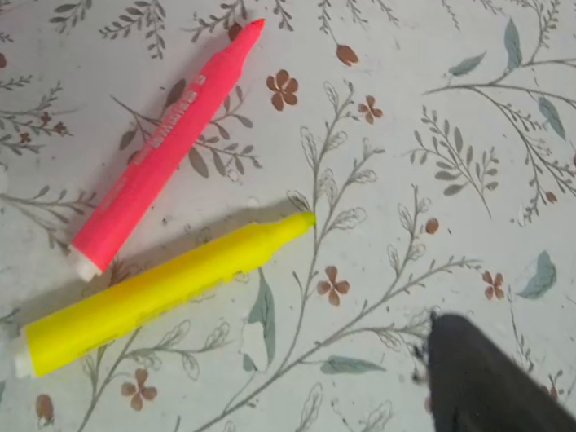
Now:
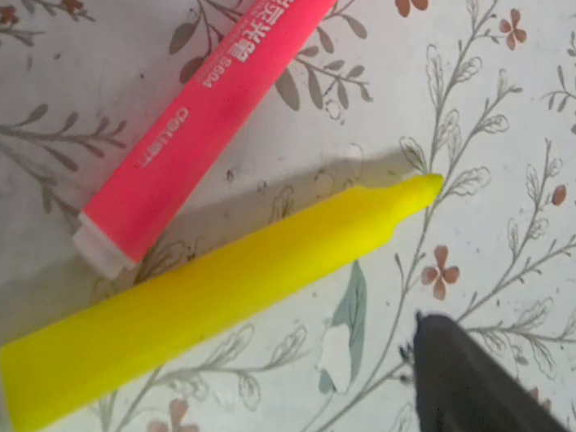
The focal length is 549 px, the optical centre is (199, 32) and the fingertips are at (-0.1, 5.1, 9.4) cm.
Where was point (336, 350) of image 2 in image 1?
[253, 340]
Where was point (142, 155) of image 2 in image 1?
[102, 207]
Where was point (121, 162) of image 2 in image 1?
[92, 215]
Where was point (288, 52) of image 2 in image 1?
[190, 140]
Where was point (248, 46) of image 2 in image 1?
[161, 138]
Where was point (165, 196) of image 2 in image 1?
[116, 230]
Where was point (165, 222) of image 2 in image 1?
[118, 245]
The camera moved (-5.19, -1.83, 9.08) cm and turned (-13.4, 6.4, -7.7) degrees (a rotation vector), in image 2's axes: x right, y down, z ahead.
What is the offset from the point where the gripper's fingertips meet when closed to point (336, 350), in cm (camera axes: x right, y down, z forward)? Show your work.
In image 1: (253, 340)
Lens distortion: small
Corrected for the turn = (253, 340) rotated by (13.4, -6.4, 7.7) degrees = (160, 188)
Shift in x = 160 − 336 = -176 px
Pixels from centre = 160 − 199 = -39 px
Depth = (focal length × move right − pixels from centre × move ahead) / shift = (549 × (-5.19) − (-39) × 9.08) / (-176) = (-2849.31 − (-354.12)) / (-176) = -2495.19 / (-176) = 14.2 cm
Right of the camera ≈ 3.6 cm
Down from the camera ≈ 7.7 cm
From the fingertips = (right, down, depth) − fingertips = (3.6, 7.7, 14.2) − (-0.1, 5.1, 9.4) = (3.7, 2.6, 4.8) cm
Between the fingers? no
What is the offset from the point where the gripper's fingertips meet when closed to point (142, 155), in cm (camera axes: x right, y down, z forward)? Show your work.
In image 1: (102, 207)
Lens distortion: small
Corrected for the turn = (102, 207) rotated by (13.4, -6.4, 7.7) degrees = (29, 58)
Shift in x = 29 − 142 = -113 px
Pixels from centre = 29 − 199 = -170 px
Depth = (focal length × move right − pixels from centre × move ahead) / shift = (549 × (-5.19) − (-170) × 9.08) / (-113) = (-2849.31 − (-1543.6)) / (-113) = -1305.71 / (-113) = 11.6 cm
Right of the camera ≈ -1.2 cm
Down from the camera ≈ 2.4 cm
From the fingertips = (right, down, depth) − fingertips = (-1.2, 2.4, 11.6) − (-0.1, 5.1, 9.4) = (-1.1, -2.7, 2.2) cm
Between the fingers? no
